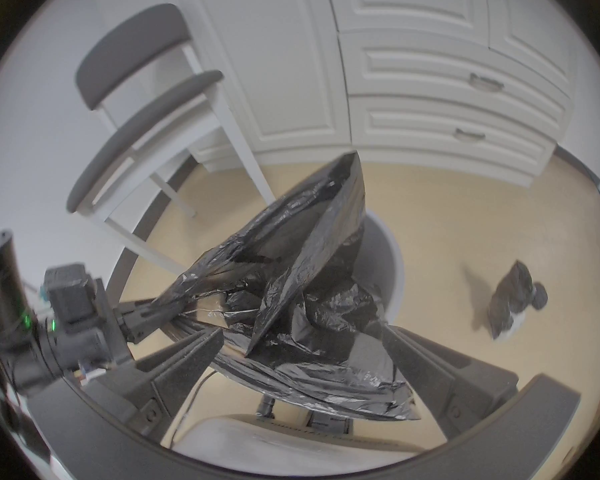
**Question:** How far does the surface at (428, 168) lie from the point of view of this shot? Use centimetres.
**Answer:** 52 centimetres

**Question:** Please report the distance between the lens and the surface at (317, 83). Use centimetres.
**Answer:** 40 centimetres

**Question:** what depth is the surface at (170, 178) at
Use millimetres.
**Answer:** 856 millimetres

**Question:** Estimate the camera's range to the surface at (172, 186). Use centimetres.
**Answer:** 87 centimetres

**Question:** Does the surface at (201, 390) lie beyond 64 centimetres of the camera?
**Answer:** no

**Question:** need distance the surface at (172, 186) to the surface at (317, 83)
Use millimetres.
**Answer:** 955 millimetres

